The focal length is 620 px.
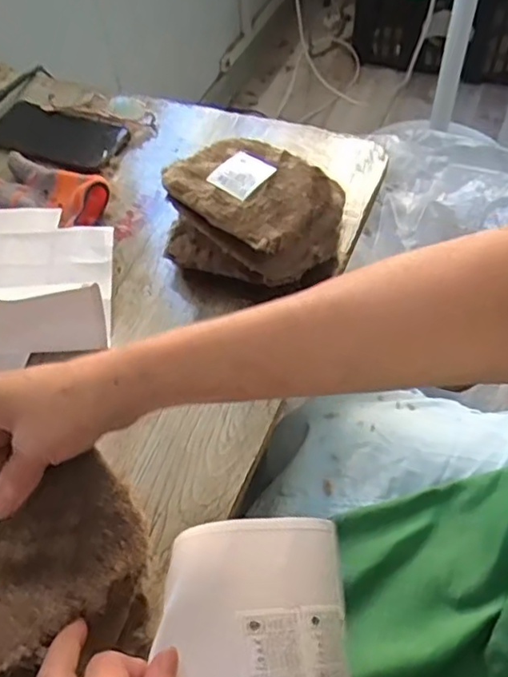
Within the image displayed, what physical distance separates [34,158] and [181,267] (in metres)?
0.27

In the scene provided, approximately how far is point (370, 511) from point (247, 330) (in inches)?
8.31

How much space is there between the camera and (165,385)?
324 mm

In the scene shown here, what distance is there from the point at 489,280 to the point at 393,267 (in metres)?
0.05

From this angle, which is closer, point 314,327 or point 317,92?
point 314,327

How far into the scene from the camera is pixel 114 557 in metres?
0.36

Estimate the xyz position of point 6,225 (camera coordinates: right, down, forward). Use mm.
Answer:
(-240, -109, 596)

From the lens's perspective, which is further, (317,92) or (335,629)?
(317,92)

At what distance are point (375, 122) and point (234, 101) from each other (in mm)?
392

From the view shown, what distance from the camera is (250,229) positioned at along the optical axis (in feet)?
1.61

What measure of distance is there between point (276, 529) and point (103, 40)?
130.7 cm

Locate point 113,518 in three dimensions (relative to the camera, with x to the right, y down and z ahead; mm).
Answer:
(-86, 110, 370)

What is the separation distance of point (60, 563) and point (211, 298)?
0.899 ft

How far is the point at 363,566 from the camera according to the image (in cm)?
43.7

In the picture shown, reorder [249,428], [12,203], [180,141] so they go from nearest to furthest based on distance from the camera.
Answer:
[249,428]
[12,203]
[180,141]

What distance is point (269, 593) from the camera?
0.35 metres

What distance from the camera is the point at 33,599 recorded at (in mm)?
325

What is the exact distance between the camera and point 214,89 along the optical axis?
163.7cm

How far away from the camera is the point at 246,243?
493 millimetres

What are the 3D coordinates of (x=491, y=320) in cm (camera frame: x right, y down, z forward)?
(11.5, -0.8, 30.6)

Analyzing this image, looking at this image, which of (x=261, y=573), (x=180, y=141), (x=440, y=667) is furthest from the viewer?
(x=180, y=141)

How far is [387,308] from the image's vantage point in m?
0.32

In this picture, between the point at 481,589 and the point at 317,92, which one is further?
the point at 317,92
